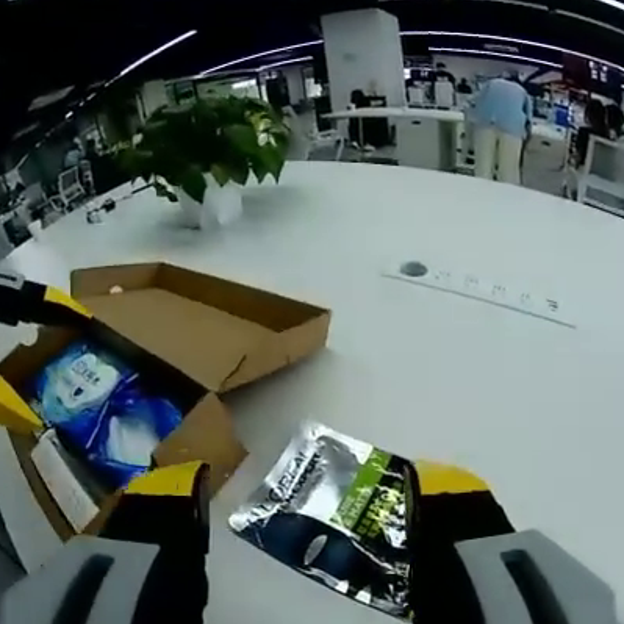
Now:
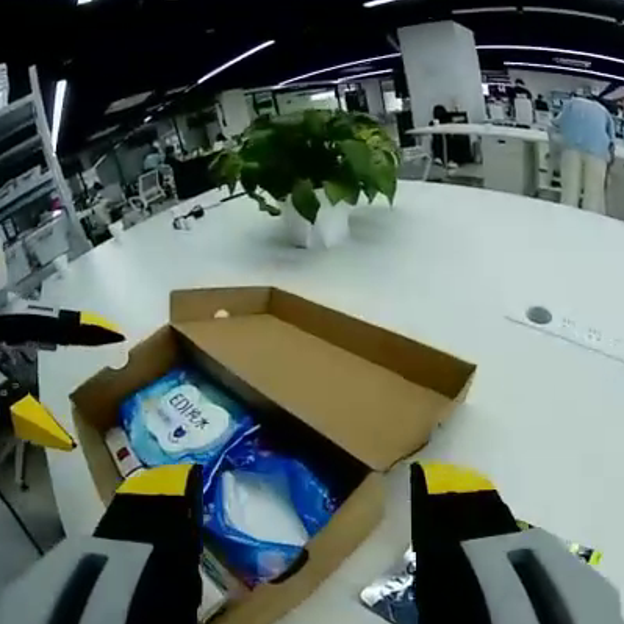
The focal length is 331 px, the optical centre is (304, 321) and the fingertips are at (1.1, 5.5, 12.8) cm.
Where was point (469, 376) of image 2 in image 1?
[317, 318]
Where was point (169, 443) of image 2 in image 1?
[71, 401]
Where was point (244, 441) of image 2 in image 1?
[126, 389]
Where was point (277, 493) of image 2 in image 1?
[148, 428]
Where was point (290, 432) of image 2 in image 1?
[158, 375]
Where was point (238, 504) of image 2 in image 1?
[120, 441]
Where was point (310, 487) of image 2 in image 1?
[175, 420]
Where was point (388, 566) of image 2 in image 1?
[251, 493]
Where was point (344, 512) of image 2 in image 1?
[184, 425]
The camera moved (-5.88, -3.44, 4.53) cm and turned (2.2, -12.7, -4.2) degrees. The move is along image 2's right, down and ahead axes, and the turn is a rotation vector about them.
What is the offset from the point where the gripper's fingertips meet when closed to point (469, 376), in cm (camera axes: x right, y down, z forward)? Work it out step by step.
Same point in image 1: (317, 318)
Lens distortion: too large to triangulate
Estimated depth ≈ 27.2 cm
Right of the camera ≈ 15.1 cm
Down from the camera ≈ 5.0 cm
Offset = (right, down, depth) − fingertips = (15.1, 5.0, 27.2) − (1.1, 5.5, 12.8) = (14.0, -0.5, 14.4) cm
Between the fingers? no
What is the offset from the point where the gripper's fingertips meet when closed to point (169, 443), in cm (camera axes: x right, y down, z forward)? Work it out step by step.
Same point in image 1: (71, 401)
Lens distortion: noticeable, but triangulation still works here
Without the rotation = (71, 401) rotated by (-2.2, 12.7, 4.2) degrees = (161, 391)
Shift in y = 391 − 443 = -52 px
Pixels from centre = 391 − 321 = 70 px
Depth = (focal length × move down − pixels from centre × move ahead) ÷ shift = (331 × (-3.44) − 70 × 4.53) ÷ (-52) = (-1138.64 − 317.1) ÷ (-52) = -1455.74 ÷ (-52) = 28.0 cm
Right of the camera ≈ -12.9 cm
Down from the camera ≈ 11.6 cm
Offset = (right, down, depth) − fingertips = (-12.9, 11.6, 28.0) − (1.1, 5.5, 12.8) = (-14.0, 6.1, 15.2) cm
Between the fingers? no
